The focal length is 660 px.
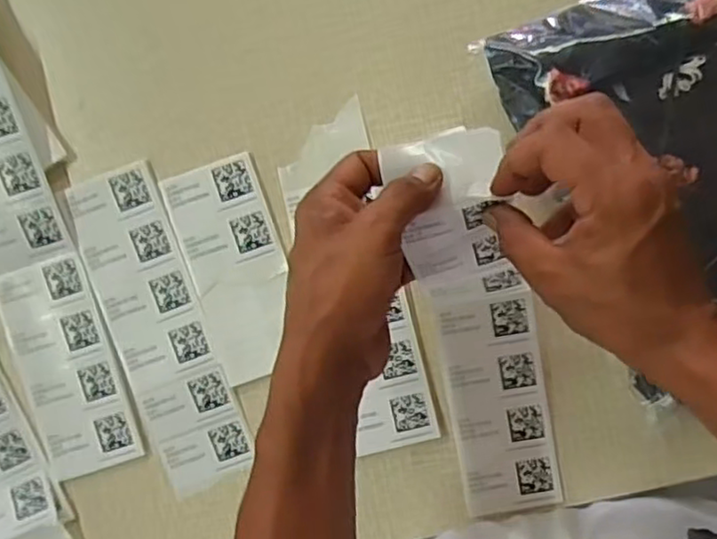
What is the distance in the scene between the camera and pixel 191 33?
49.5 cm

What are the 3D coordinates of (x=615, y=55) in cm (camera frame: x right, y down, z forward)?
(15.8, -12.9, 40.8)

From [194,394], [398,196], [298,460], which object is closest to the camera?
[298,460]

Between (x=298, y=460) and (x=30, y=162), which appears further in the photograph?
(x=30, y=162)

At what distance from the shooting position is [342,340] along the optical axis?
0.309 m

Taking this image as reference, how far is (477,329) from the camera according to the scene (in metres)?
0.449

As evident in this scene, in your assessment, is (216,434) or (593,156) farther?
(216,434)

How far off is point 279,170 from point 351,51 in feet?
0.315

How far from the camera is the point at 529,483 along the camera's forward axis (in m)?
0.445

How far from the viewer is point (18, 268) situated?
480mm

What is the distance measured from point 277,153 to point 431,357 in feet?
0.586

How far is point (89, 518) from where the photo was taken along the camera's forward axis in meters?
0.475

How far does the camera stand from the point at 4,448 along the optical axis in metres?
0.477

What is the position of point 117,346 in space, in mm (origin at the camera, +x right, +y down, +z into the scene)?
(-168, 56, 479)

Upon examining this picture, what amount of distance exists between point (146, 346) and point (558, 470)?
302 mm

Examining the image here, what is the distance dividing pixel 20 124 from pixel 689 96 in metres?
0.433

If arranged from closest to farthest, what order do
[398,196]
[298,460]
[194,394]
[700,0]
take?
[298,460], [398,196], [700,0], [194,394]

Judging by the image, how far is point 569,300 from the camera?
31.0 cm

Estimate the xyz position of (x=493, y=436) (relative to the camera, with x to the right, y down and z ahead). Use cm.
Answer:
(9.5, 11.7, 44.9)

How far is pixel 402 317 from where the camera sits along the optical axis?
45.8cm

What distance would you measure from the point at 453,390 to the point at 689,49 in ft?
0.852

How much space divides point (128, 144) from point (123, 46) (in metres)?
0.070
